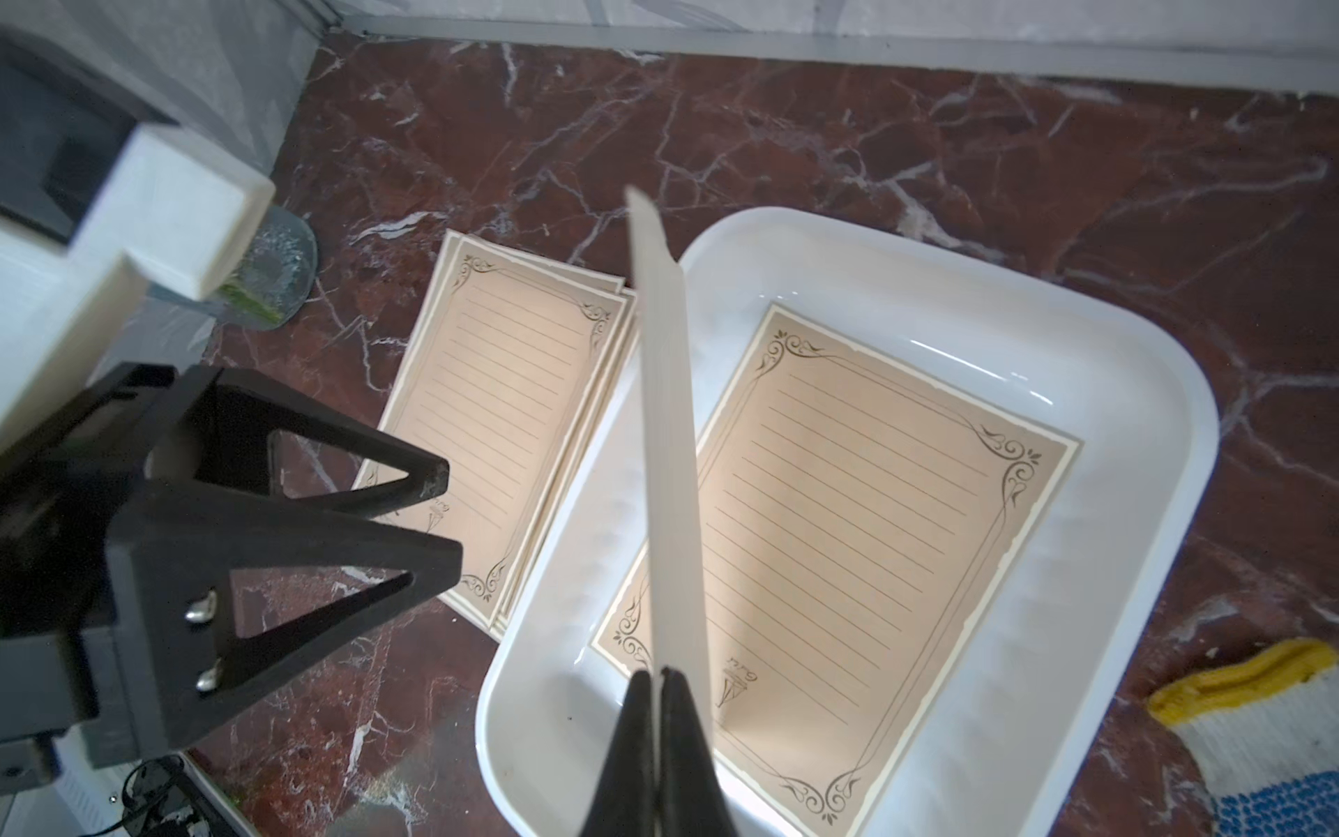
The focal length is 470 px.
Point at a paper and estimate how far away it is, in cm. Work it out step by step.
Position in the image: (876, 489)
Endpoints: (724, 760), (925, 375)
Apparent size = √((925 − 724)² + (760 − 375)²) = 434 px
Physical size ≈ 25.2 cm
Depth = focal length × physical size / apparent size = 470 × 25.2 / 434 = 27.3 cm
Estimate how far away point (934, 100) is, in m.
0.310
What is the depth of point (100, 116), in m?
0.094
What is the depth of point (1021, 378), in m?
0.256
